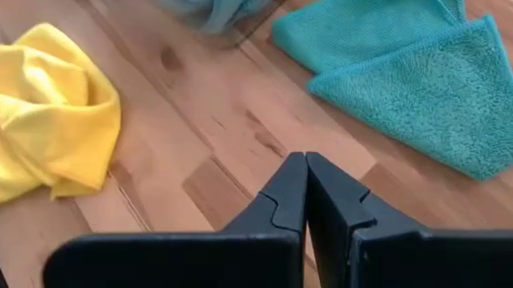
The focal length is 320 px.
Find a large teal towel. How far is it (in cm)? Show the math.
Pixel: (408, 62)
Opposite edges: (343, 109), (496, 29)
Size in the image = √((496 - 343)² + (109 - 29)²) = 173 px
True size ≈ 12.3 cm
Distance from the camera = focal length · true size / size in the image = 320 · 12.3 / 173 = 22.8 cm
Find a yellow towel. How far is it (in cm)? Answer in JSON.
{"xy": [40, 118], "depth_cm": 28.1}
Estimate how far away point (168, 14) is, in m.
0.33
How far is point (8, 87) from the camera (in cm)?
32.8
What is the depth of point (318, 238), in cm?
8.5
